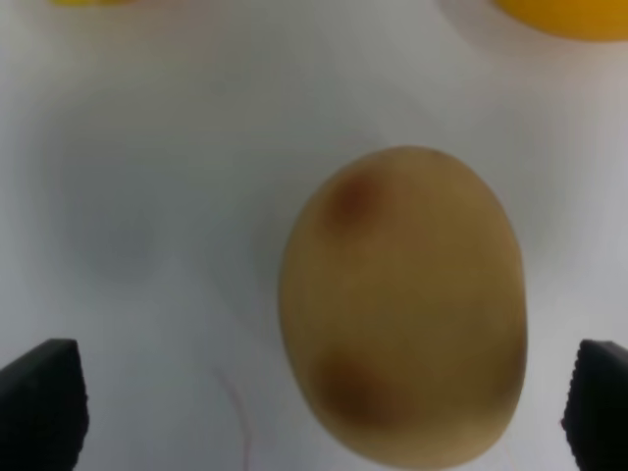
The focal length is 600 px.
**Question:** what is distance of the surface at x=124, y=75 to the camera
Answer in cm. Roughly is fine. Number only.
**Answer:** 17

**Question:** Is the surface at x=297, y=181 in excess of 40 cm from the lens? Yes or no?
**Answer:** no

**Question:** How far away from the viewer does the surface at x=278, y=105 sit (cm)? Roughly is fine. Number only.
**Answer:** 18

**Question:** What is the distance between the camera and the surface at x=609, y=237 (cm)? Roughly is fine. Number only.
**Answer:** 18

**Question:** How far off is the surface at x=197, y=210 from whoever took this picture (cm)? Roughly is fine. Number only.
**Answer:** 17

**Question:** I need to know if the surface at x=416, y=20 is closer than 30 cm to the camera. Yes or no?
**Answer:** yes

